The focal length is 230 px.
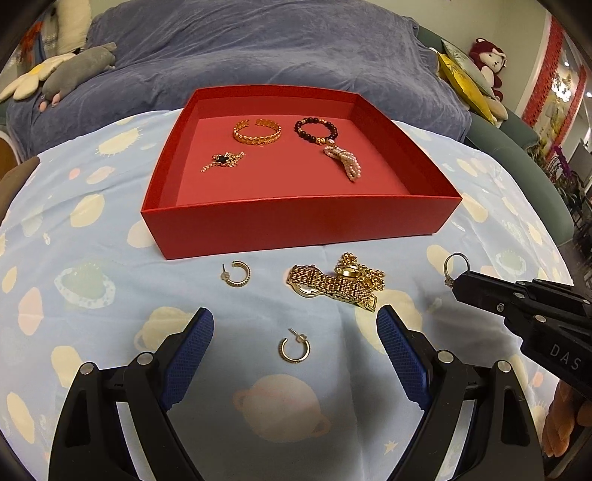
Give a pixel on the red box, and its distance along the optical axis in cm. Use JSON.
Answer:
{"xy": [294, 230], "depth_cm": 15.1}

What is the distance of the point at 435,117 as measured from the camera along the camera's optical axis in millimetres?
793

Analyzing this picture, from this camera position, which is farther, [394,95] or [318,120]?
[394,95]

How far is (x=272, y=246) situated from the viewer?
0.161 meters

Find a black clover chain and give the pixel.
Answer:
(222, 161)

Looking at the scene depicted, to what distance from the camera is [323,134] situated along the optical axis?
11.17 inches

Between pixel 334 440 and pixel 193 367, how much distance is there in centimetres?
8.6

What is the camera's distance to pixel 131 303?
121mm

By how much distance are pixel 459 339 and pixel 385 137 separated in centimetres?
24.0

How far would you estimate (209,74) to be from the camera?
569mm

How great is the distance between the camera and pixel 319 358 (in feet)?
0.402

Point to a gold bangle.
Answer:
(257, 131)

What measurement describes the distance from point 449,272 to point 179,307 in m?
0.219

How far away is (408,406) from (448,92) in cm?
140.5

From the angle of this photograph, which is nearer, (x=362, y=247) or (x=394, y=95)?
(x=362, y=247)

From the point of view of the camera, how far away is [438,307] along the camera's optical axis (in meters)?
0.154

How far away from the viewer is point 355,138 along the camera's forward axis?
0.292m

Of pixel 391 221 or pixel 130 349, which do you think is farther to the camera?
pixel 391 221

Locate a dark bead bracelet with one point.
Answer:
[315,129]

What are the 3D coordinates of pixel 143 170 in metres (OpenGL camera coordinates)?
(-0.163, 0.077, -0.201)

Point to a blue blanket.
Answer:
(275, 46)

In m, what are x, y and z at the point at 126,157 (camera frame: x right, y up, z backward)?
(-0.203, 0.102, -0.211)

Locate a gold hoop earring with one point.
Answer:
[294,349]
